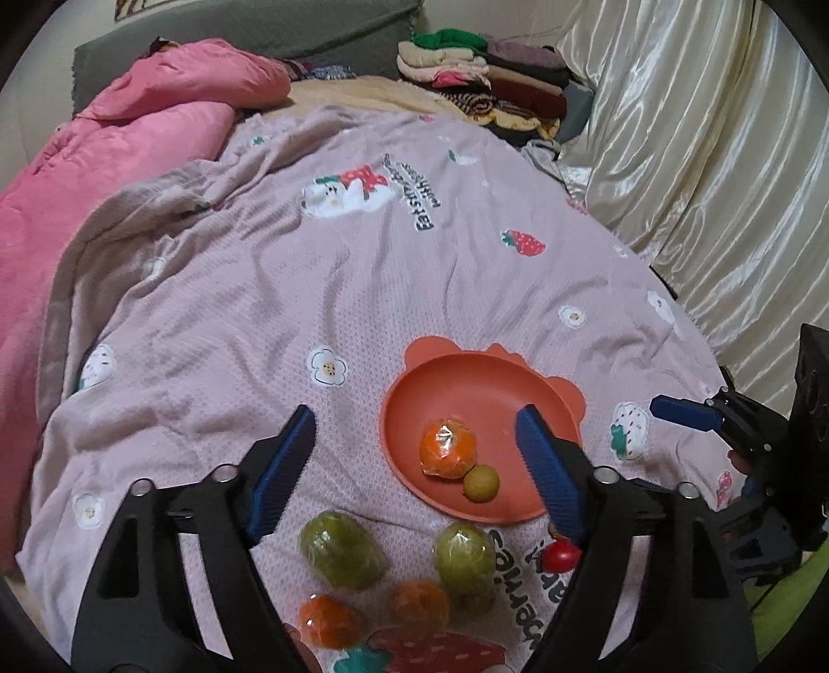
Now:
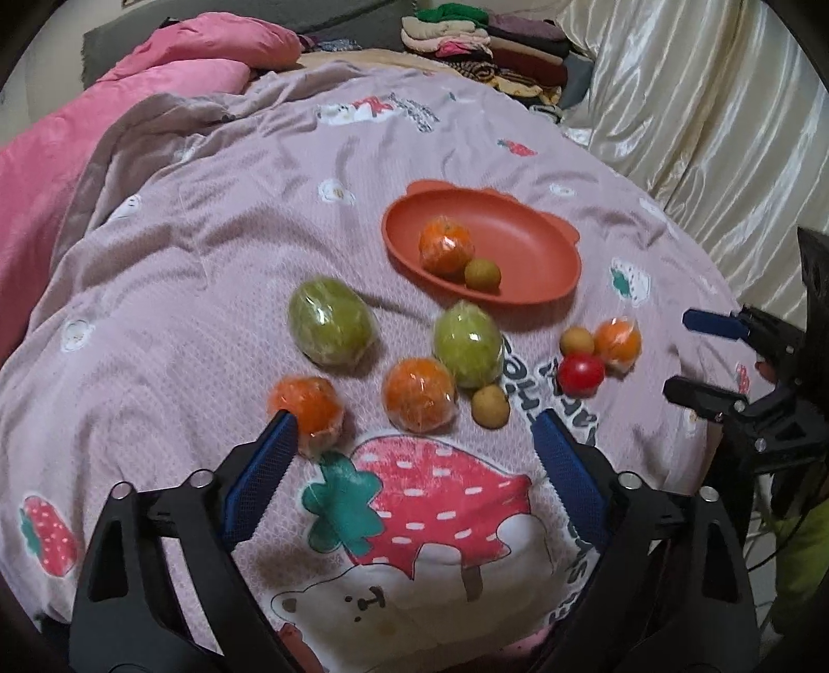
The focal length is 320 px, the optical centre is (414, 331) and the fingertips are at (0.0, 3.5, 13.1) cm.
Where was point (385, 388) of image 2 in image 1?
[392, 605]
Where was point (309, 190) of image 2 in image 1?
[296, 358]
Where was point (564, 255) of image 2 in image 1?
[567, 438]
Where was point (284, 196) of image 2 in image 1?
[269, 370]
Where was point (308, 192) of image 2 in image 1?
[295, 362]
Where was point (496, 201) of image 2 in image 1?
[501, 365]
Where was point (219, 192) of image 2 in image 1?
[196, 361]
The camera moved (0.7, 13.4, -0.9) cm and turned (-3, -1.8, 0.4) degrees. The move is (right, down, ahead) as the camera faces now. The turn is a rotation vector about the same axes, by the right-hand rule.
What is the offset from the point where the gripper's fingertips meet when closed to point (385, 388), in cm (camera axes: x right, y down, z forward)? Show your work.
In image 1: (392, 605)
Lens distortion: too large to triangulate
Depth ≈ 16.0 cm
Right of the camera = (x − centre x) × depth ÷ focal length = (385 − 414) × 16.0 ÷ 320 = -1.4 cm
Down from the camera = (y − centre y) × depth ÷ focal length = (388 − 331) × 16.0 ÷ 320 = 2.9 cm
From the fingertips = (right, down, depth) − fingertips = (-1.4, 2.9, 16.0) − (0.0, 3.5, 13.1) = (-1.4, -0.6, 2.9) cm
Between the fingers? no
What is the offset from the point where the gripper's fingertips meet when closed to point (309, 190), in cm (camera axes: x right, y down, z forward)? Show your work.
In image 1: (296, 358)
Lens distortion: too large to triangulate
Depth ≈ 24.8 cm
Right of the camera ≈ -9.1 cm
Down from the camera ≈ -12.2 cm
From the fingertips = (right, down, depth) − fingertips = (-9.1, -12.2, 24.8) − (0.0, 3.5, 13.1) = (-9.1, -15.7, 11.7) cm
Between the fingers? no
